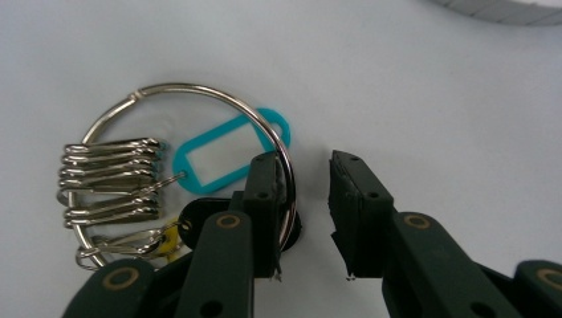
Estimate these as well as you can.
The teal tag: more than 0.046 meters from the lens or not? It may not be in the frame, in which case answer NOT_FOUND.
Yep
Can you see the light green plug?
Nope
